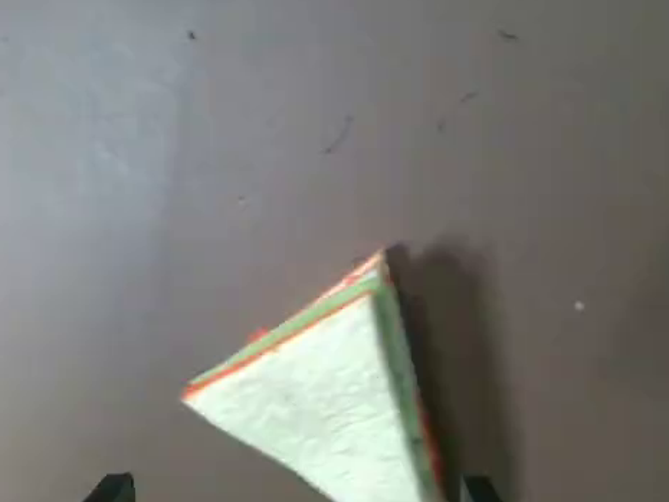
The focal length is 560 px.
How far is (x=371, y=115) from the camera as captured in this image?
25.2cm

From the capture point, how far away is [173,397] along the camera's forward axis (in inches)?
13.46

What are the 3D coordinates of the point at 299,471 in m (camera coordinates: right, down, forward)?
(-0.017, 0.107, 0.264)

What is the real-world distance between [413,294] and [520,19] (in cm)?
12.6

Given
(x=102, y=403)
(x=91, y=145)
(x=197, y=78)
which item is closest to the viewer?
(x=197, y=78)

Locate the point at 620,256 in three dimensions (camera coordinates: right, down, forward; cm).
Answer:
(12.1, 0.3, 23.5)

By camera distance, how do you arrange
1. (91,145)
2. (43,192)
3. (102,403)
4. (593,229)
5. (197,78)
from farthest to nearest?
(102,403)
(43,192)
(91,145)
(197,78)
(593,229)

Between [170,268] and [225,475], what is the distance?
14.1 cm

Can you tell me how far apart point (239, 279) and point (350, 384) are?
0.094 meters

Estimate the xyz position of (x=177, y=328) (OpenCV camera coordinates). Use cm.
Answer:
(-9.2, 4.6, 32.4)

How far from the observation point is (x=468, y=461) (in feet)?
0.946

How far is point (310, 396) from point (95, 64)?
0.655 feet

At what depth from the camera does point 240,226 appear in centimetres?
29.0

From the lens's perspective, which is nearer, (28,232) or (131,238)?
(131,238)

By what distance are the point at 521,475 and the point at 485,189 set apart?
0.493ft

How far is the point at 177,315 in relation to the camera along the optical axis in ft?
1.053

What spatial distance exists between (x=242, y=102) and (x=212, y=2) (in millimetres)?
46

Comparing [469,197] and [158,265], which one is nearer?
[469,197]

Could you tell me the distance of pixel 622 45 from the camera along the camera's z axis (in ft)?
0.703

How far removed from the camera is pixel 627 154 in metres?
0.224

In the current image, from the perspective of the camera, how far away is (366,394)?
23.8 cm

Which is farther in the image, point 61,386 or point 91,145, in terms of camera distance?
point 61,386

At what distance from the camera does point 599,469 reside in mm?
265
